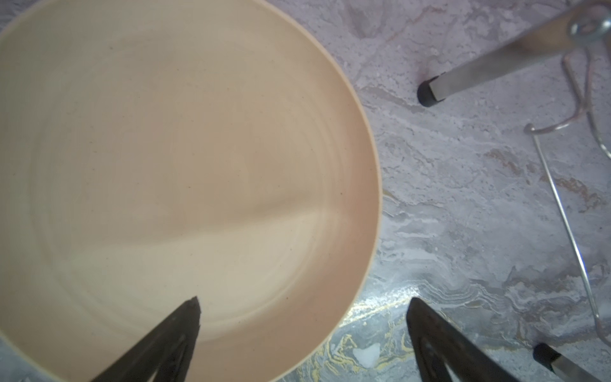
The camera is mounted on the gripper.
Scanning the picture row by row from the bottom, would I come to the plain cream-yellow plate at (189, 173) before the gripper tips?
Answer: No.
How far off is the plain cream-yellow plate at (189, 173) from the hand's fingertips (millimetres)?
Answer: About 94 millimetres straight-line.
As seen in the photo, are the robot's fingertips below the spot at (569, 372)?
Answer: No.
